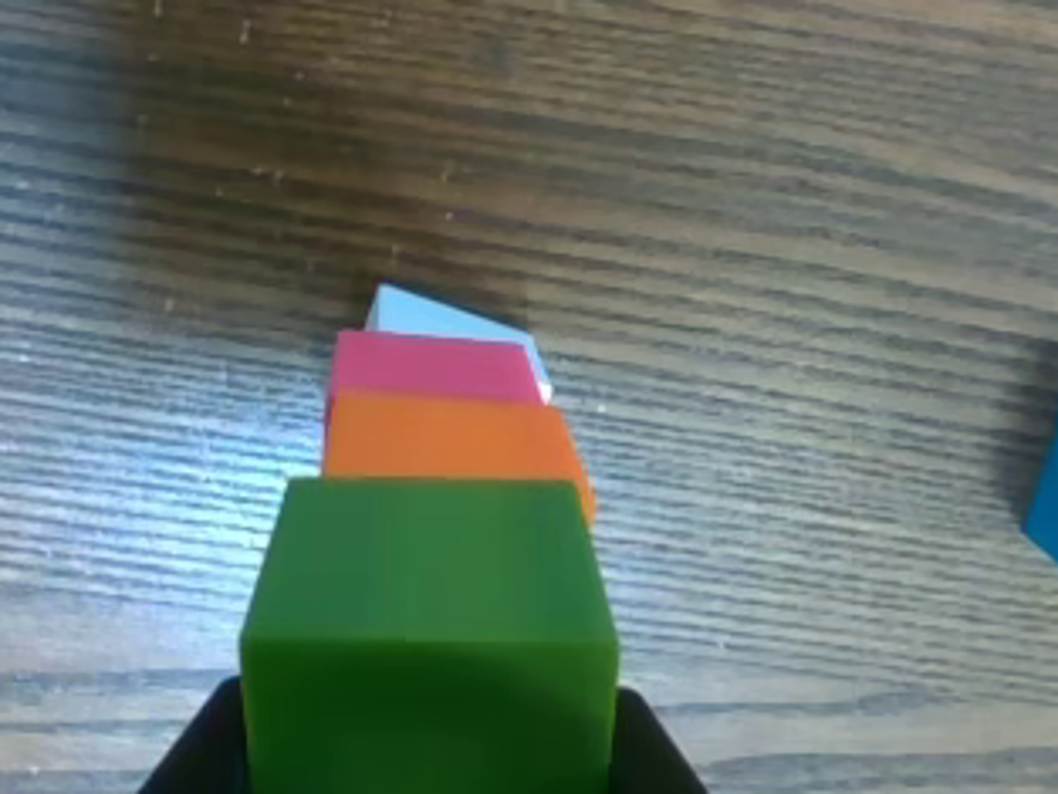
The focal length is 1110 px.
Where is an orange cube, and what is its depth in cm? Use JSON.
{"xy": [400, 434], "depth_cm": 11.4}
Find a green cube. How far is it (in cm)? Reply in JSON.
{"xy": [430, 657], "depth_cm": 7.4}
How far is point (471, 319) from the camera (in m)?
0.18
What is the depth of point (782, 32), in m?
0.16
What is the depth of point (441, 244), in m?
0.17
